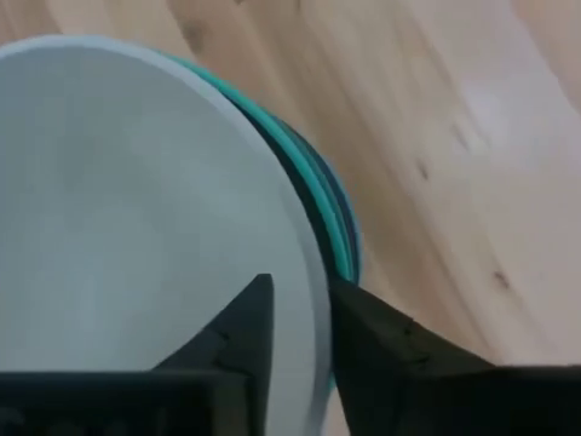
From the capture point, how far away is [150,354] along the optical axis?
0.502ft

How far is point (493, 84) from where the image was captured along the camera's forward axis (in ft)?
0.748

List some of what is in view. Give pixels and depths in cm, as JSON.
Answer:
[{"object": "white bowl", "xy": [90, 230], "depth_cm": 15.2}]

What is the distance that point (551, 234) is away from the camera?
225mm

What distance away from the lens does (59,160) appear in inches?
5.49

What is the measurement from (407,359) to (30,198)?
147 mm

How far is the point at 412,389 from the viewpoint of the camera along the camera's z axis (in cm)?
5.7

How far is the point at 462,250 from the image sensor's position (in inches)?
9.27

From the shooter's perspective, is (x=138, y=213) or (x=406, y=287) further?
(x=406, y=287)

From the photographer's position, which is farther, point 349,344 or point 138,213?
point 138,213

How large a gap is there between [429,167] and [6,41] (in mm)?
350

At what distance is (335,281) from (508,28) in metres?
0.204

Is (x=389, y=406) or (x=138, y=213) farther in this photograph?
(x=138, y=213)

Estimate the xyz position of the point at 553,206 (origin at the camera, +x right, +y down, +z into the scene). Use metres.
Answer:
(0.142, -0.006, 0.224)

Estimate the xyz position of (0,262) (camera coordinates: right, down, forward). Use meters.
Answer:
(-0.115, 0.018, 0.147)

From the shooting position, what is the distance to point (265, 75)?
25.9cm

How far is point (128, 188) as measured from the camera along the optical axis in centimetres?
14.5

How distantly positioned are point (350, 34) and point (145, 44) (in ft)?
0.483
